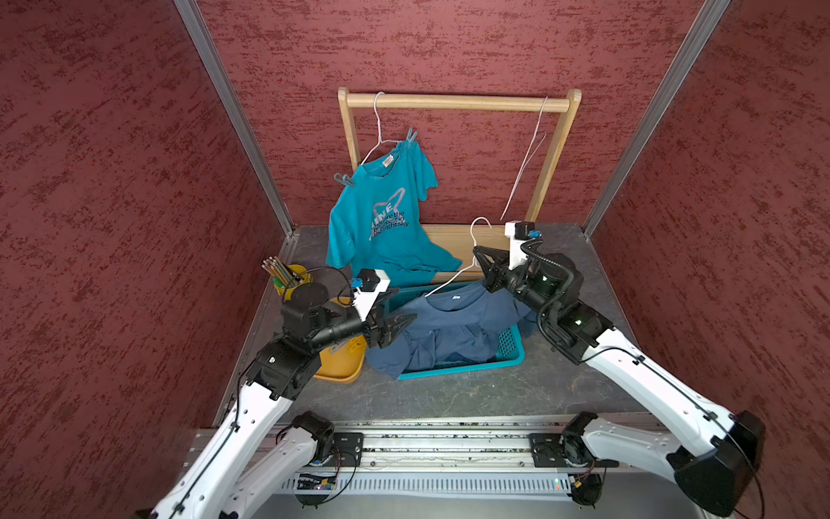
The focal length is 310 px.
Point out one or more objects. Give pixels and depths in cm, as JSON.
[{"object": "grey clothespin on teal shoulder", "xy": [345, 180], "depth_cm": 71.1}]
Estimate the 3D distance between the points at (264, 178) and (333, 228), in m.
0.48
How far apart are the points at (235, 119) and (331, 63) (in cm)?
33.3
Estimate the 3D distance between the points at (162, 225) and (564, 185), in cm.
116.0
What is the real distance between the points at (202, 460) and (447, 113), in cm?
91.5
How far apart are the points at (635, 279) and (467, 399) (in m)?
0.66
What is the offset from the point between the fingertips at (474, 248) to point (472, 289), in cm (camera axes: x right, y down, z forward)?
0.2, 9.4, 4.1
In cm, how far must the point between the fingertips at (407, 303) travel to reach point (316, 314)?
19.8
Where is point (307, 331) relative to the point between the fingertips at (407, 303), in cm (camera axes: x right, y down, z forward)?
-14.8, 2.2, -14.5
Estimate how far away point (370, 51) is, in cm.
78.6
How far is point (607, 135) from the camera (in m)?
0.97
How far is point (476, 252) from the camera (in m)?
0.68
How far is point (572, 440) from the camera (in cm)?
66.3
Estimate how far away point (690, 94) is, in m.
0.80
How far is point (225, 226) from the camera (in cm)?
88.3
